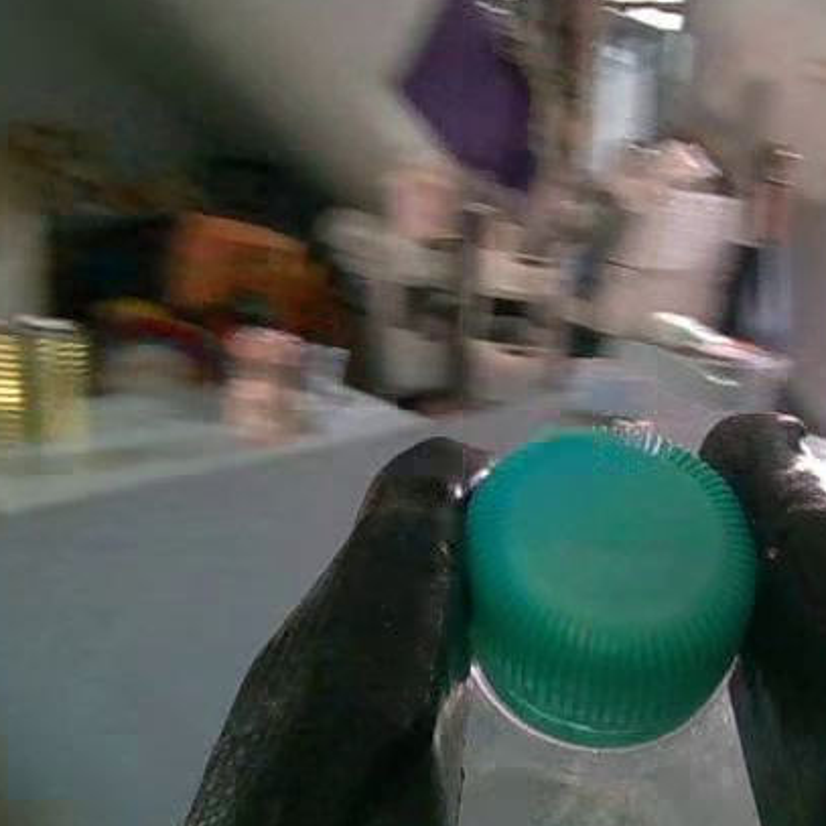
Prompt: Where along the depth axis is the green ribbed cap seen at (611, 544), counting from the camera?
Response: Roughly 7.9cm.

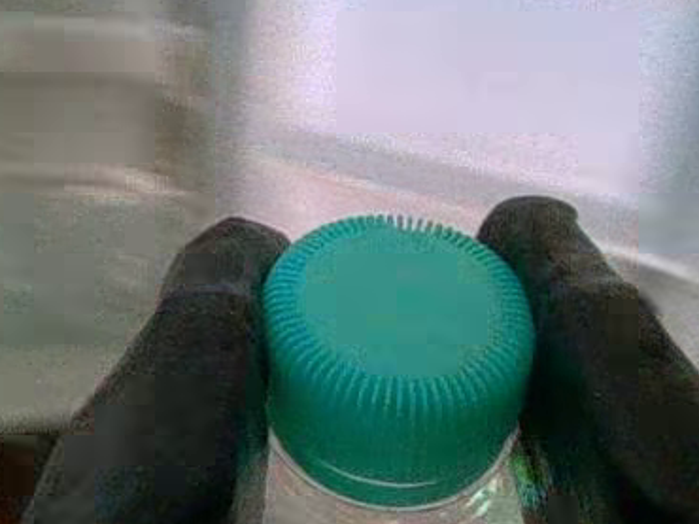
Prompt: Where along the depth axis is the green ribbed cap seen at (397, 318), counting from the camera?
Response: Roughly 7.9cm.

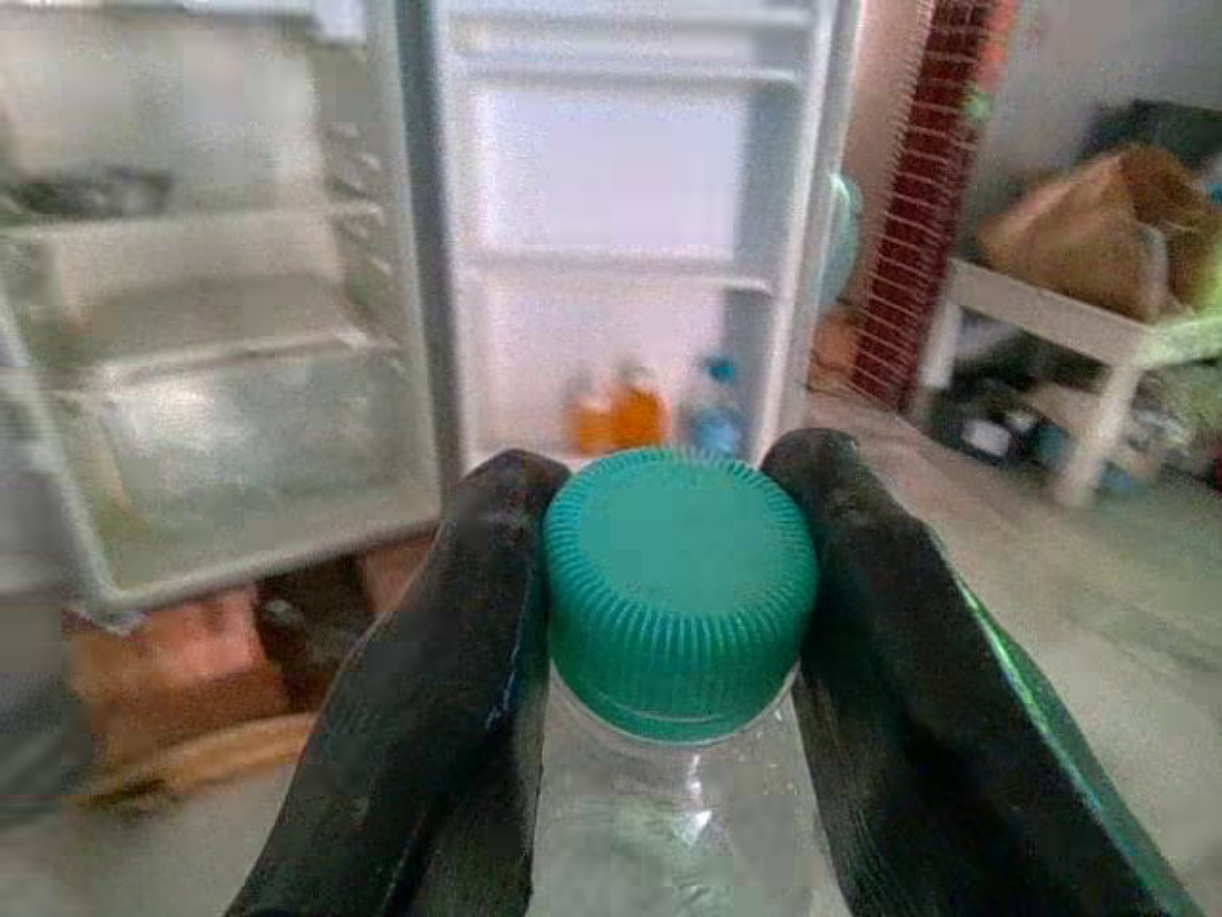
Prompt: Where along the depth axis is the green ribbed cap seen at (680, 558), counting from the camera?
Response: Roughly 8.1cm.

